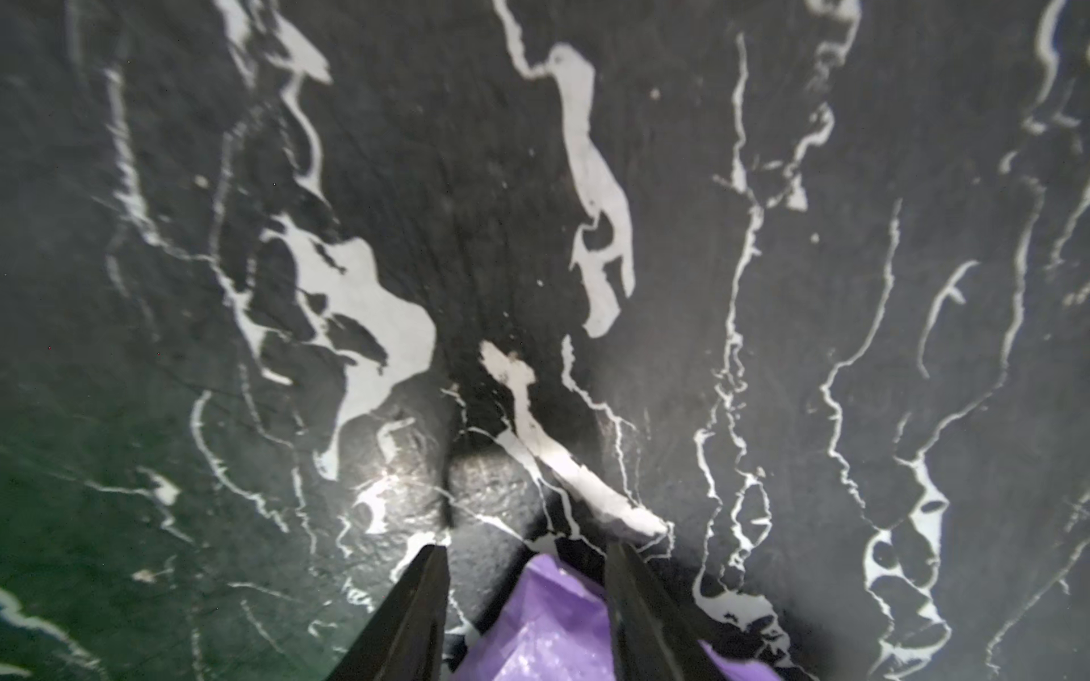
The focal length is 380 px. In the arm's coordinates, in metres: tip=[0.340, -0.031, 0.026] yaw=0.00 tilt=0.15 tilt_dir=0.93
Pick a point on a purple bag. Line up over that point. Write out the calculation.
Purple bag: at (546, 642)
Where the gripper would land: (527, 523)
Error right in the image ≈ 0.004 m
Error up in the image ≈ -0.020 m
Image right, in the arm's axes = (cos(yaw), sin(yaw)) = (cos(0.00), sin(0.00)) = (1.000, 0.000)
Image up, in the arm's axes = (-sin(yaw), cos(yaw)) = (0.000, 1.000)
Move = error right · image right + error up · image up = 0.004 · (1.000, 0.000) + (-0.020) · (0.000, 1.000) = (0.004, -0.020) m
New position = tip + move = (0.340, -0.031) + (0.004, -0.020) = (0.344, -0.051) m
Distance to move = √(0.004² + (-0.020)²) = 0.02040 m
Lined up before the move (within 0.02 m)? 0.02040 ≥ 0.02, so no
